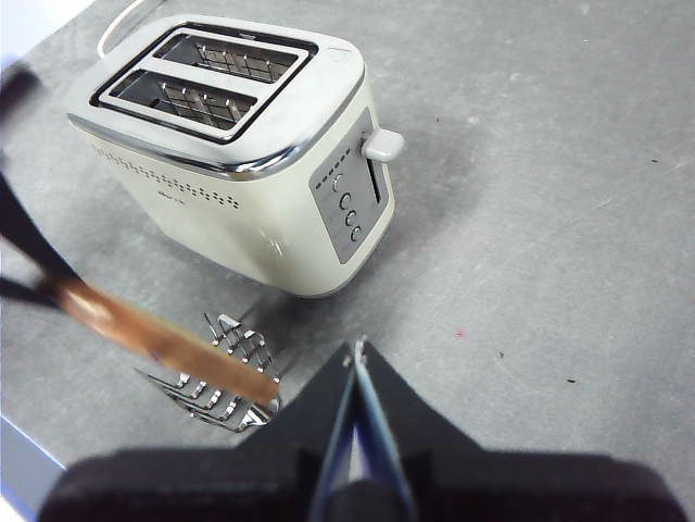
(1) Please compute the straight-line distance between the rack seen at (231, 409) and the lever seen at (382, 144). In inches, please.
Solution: 10 inches
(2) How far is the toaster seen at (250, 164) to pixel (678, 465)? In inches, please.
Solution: 14 inches
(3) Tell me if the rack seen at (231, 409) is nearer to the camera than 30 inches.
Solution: yes
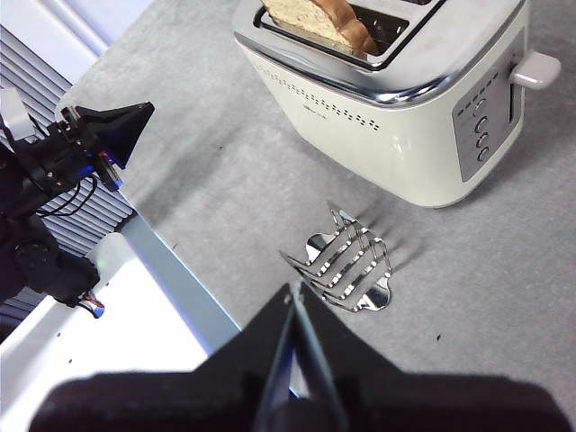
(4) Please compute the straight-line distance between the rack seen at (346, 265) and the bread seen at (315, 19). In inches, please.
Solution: 9 inches
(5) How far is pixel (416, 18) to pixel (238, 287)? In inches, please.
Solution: 13 inches
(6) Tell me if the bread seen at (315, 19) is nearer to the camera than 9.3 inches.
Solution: no
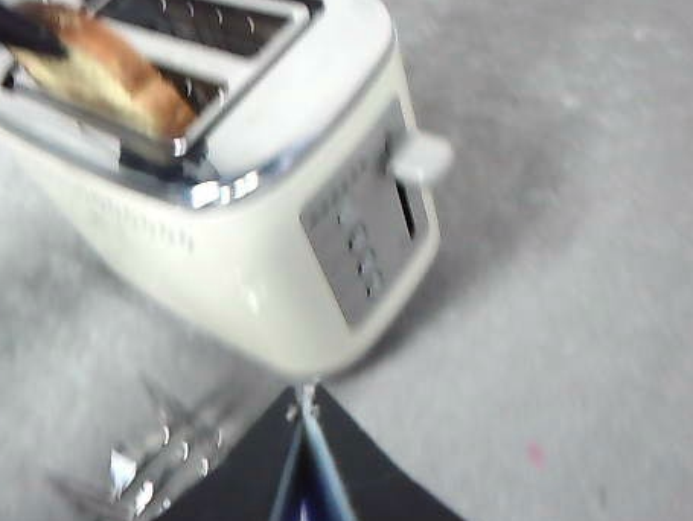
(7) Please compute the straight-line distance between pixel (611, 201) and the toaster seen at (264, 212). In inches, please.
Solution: 10 inches
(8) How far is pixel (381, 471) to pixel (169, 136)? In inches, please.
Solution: 10 inches
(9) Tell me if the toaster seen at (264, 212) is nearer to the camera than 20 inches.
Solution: yes
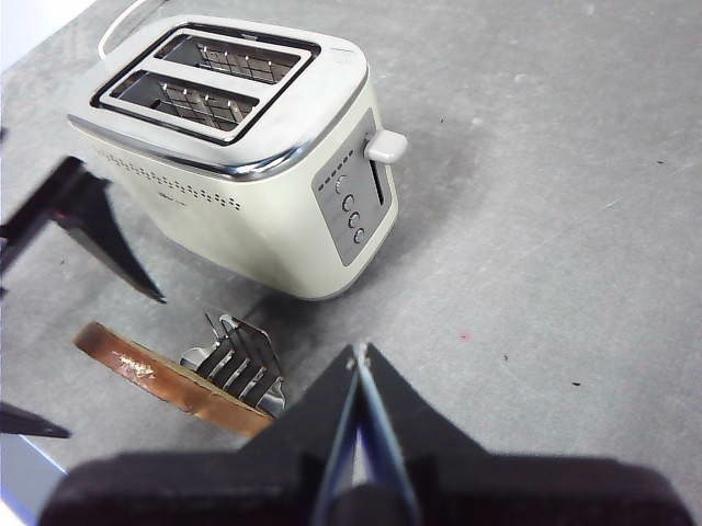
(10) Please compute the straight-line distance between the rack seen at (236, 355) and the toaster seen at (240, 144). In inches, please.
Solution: 8 inches
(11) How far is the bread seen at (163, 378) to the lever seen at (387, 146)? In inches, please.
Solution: 9 inches
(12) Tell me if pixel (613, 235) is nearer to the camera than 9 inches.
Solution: no
